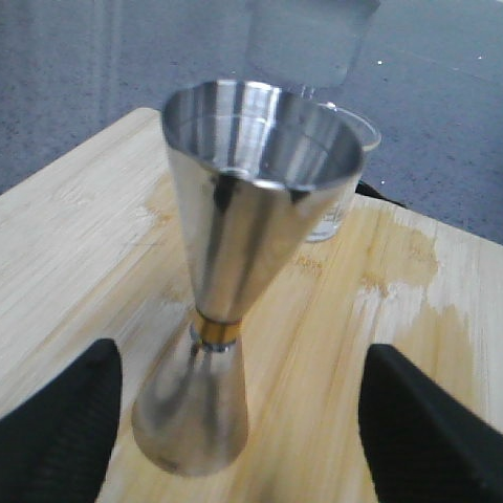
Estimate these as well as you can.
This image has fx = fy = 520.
Find the offset of the jigger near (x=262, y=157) from the fingertip point, expressed in the gripper frame. Answer in centimetres. Format: JSON Use signs: + is right and down and forward.
Answer: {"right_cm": 0.6, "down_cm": -4.1, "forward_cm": 4.2}
